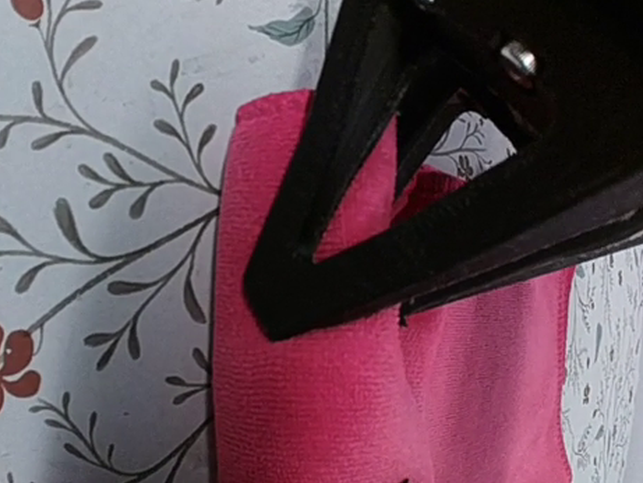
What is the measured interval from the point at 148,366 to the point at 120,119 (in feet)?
0.18

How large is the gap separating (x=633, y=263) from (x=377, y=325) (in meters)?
0.48

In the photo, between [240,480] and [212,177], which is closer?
[240,480]

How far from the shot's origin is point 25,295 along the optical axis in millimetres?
80

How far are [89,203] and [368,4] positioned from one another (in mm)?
67

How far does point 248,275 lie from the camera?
0.09m

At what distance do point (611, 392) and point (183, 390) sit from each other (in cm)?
39.7

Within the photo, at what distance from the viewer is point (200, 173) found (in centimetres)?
10.9

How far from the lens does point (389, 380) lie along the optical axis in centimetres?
8.6

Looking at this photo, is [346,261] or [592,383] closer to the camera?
[346,261]

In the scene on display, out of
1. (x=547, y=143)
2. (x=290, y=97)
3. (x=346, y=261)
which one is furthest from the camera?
(x=290, y=97)

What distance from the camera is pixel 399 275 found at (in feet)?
0.23

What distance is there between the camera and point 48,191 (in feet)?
0.28

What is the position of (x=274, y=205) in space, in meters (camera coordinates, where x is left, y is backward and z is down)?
(0.009, -0.089, -0.007)

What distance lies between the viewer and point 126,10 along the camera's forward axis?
0.10 metres

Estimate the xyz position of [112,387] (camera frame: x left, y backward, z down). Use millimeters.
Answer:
(44, -90, 30)

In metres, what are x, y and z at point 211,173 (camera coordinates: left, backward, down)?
(0.026, -0.111, -0.016)

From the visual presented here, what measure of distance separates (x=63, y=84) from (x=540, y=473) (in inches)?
9.74

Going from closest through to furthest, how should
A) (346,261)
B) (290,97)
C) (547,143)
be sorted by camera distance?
(547,143) < (346,261) < (290,97)

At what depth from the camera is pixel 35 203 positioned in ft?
0.27

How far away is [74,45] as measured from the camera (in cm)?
8.9

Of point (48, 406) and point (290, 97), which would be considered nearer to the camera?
point (48, 406)

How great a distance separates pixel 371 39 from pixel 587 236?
0.05m
